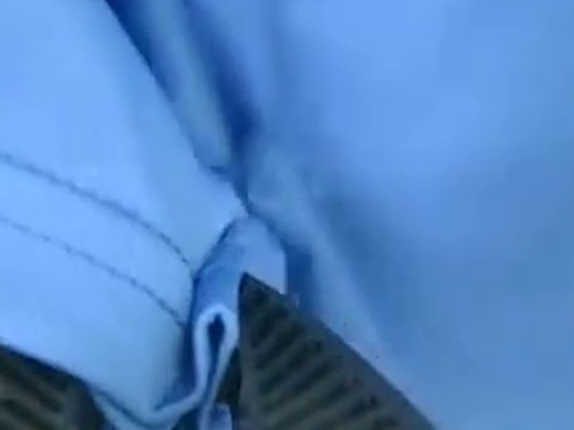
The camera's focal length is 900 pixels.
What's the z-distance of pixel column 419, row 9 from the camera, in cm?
It's 14 cm away.

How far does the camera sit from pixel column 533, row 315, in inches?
6 in, roughly.

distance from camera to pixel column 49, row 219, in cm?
Estimated at 11 cm.

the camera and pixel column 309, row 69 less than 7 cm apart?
nope

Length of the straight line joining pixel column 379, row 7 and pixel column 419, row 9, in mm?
It's about 6 mm.

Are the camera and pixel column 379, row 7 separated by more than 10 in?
nope

